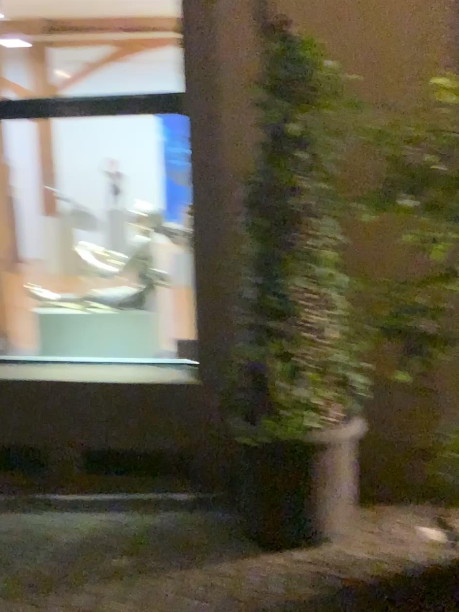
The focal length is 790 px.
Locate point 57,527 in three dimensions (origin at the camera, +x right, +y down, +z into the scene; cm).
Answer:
(-82, 105, 370)

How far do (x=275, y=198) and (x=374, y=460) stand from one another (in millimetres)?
1307

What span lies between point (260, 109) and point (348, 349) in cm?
120

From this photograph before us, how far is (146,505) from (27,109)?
2059 mm

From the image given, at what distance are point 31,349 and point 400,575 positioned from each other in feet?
8.02

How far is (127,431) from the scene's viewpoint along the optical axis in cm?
414

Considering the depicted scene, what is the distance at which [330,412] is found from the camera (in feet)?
10.7

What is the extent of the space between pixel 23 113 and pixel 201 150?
984mm

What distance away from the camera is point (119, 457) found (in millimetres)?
4189

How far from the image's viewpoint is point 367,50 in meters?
3.62

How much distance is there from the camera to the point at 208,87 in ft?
12.0

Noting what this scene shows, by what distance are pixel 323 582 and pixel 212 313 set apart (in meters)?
1.35

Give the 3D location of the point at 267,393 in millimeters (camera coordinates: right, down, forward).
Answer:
(166, 384, 3412)

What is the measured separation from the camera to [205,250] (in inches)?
146

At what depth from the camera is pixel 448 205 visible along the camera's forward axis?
264 cm

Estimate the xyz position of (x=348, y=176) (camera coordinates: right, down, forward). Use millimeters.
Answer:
(520, -563, 3457)

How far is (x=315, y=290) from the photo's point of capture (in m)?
3.26

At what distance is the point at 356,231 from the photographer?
359 cm
